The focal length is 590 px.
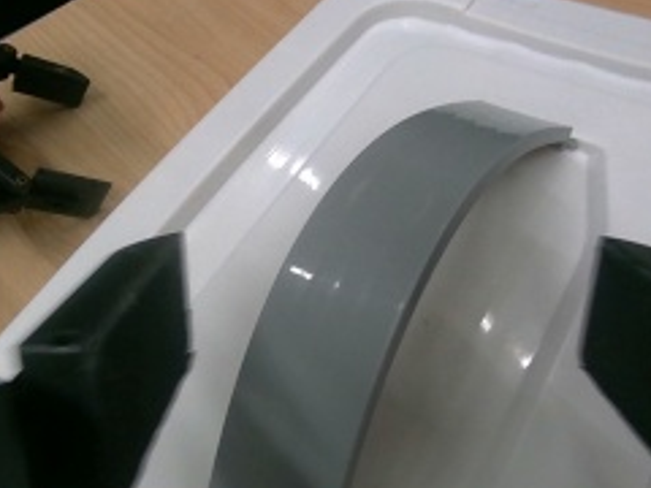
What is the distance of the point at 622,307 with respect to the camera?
0.10 meters

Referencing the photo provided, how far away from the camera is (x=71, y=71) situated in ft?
1.19

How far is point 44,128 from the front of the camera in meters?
0.37

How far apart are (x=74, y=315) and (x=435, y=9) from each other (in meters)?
0.33

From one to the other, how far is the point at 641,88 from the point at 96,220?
0.30m

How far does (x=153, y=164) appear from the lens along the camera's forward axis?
343 mm

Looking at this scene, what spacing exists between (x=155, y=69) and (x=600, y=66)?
0.27m

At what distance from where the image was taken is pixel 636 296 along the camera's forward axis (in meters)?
0.10

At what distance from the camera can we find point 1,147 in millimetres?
365

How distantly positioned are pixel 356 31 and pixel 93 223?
18.9cm

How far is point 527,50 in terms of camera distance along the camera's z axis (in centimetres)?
33.6

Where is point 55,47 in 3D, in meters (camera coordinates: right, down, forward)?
(-0.190, -0.139, 0.414)

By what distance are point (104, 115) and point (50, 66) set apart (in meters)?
0.04

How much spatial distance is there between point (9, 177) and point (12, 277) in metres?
0.06

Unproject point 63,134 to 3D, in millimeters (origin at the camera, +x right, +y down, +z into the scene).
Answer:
(-163, -68, 366)

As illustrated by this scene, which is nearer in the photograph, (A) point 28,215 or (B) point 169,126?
(A) point 28,215

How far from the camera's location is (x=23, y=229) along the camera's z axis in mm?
326

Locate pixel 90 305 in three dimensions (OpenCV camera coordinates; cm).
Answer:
(-3.2, 0.8, 8.0)

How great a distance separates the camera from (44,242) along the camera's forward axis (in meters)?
0.32
